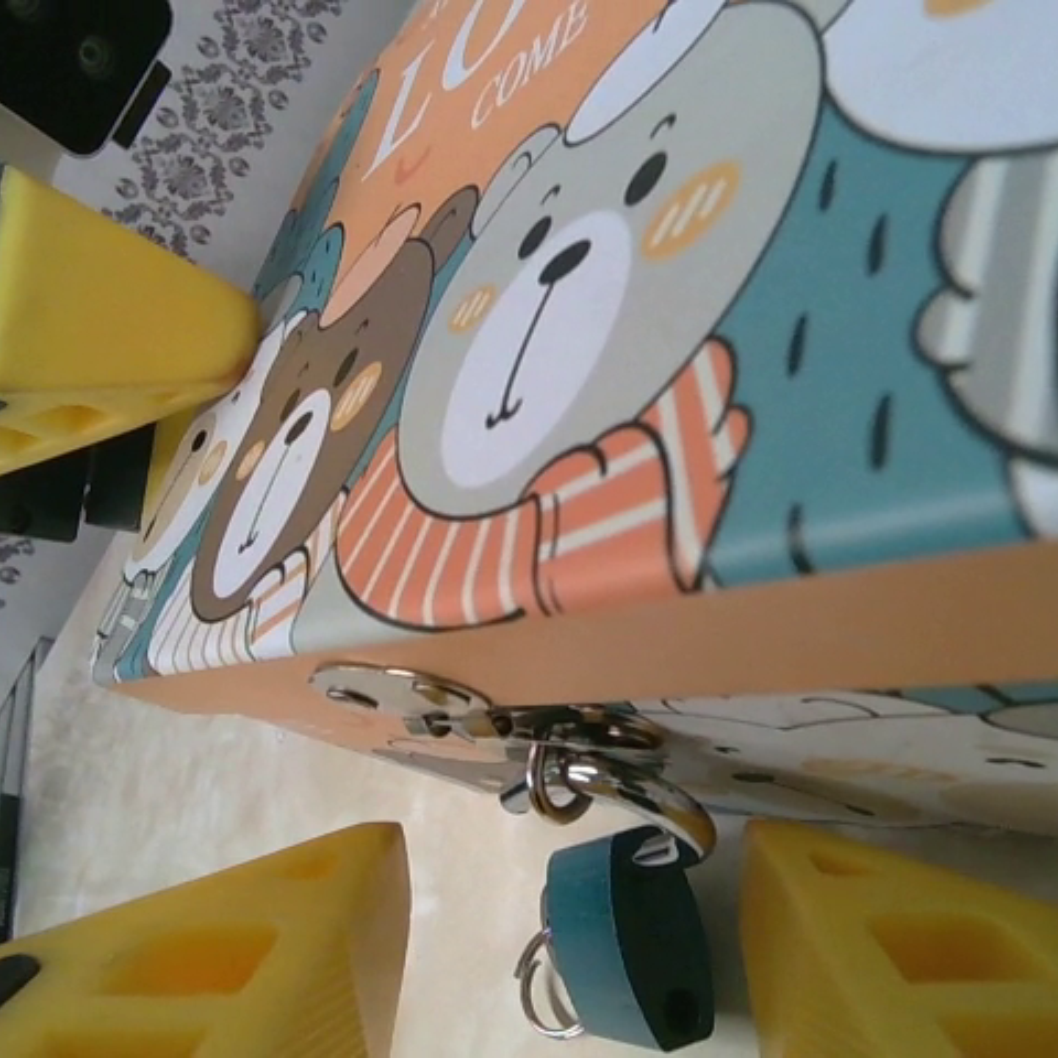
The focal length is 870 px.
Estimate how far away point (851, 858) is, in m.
0.081
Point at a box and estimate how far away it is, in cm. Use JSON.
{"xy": [792, 331], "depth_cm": 4.2}
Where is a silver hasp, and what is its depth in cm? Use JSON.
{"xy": [444, 702], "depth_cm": 7.5}
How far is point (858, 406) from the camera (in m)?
0.036
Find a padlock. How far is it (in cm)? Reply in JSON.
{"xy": [627, 955], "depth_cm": 9.8}
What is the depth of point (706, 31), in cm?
6.3
